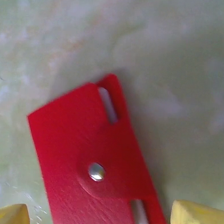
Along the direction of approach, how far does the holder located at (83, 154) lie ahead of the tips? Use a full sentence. The remaining forward travel before the fingers are even with the holder located at (83, 154) is 5.1 centimetres.
